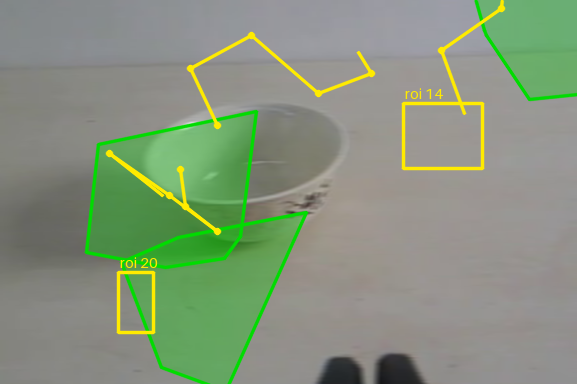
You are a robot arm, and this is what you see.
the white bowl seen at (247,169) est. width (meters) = 0.110
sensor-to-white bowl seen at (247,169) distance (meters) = 0.473
